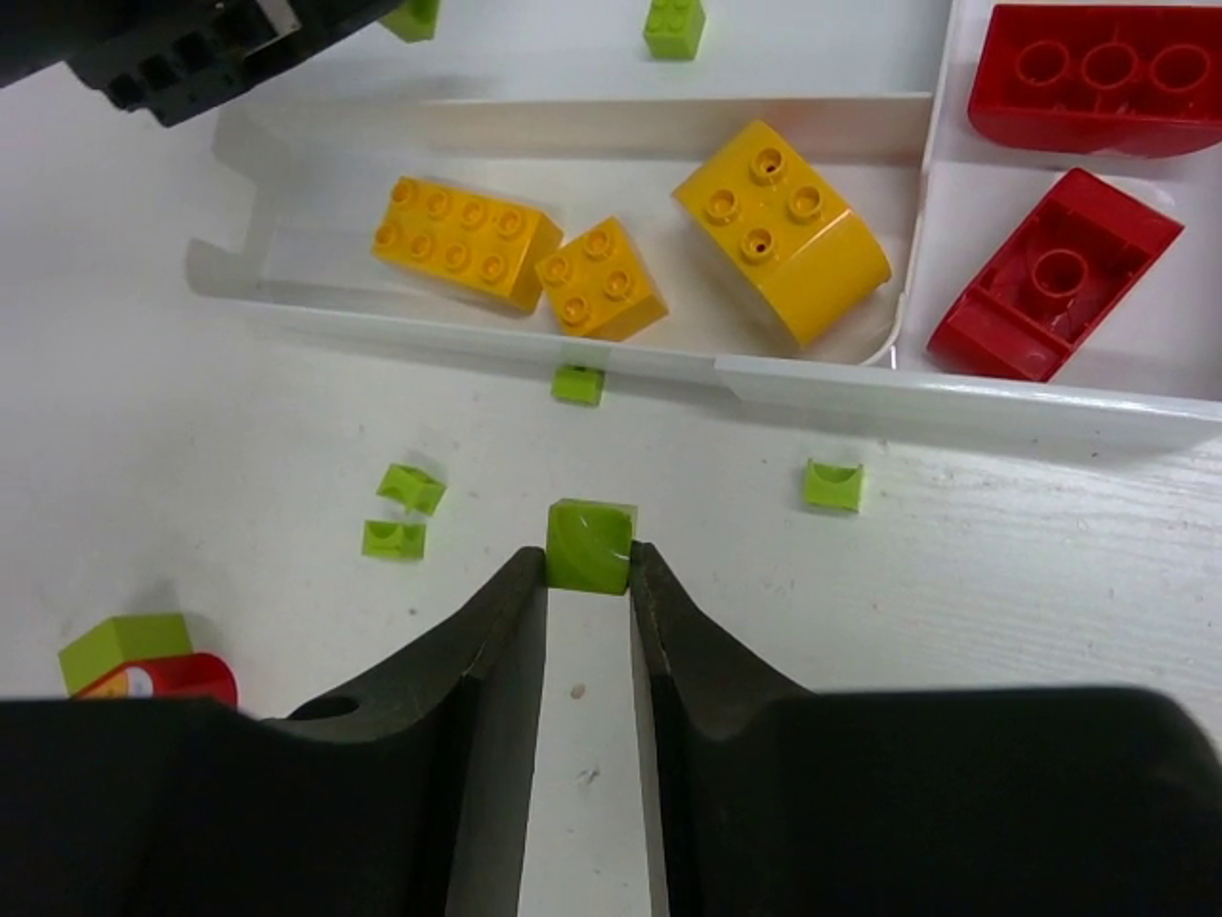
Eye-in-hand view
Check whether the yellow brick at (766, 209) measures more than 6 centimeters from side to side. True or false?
false
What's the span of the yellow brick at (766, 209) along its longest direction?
6 centimeters
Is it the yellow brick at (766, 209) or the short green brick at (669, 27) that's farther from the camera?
the short green brick
